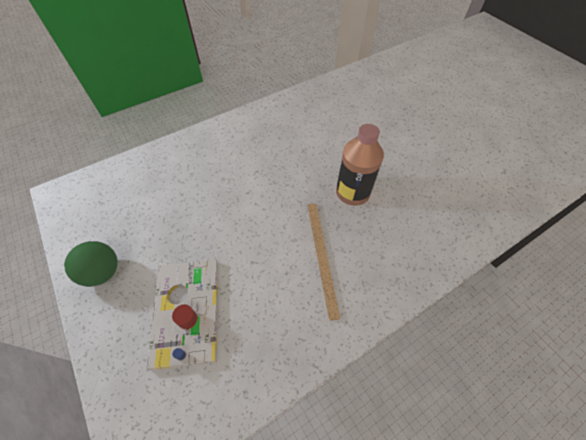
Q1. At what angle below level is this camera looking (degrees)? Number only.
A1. 58

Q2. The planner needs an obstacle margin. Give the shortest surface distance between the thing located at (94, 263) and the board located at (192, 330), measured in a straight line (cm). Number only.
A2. 5.8

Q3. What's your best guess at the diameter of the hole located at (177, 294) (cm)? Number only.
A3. 3.0

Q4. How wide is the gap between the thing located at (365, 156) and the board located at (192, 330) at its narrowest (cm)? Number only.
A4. 23.7

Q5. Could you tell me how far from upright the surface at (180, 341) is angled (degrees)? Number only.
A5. 90

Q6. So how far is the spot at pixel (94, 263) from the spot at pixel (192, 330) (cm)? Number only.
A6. 16.5

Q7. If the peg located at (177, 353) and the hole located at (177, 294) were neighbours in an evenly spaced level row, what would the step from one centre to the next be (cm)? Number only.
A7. 8.6

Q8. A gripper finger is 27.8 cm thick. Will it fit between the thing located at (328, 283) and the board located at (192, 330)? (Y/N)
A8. N

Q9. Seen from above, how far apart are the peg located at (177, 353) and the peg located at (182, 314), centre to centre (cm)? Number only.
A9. 4.7

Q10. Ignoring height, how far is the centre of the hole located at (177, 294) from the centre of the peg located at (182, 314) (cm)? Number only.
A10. 4.2

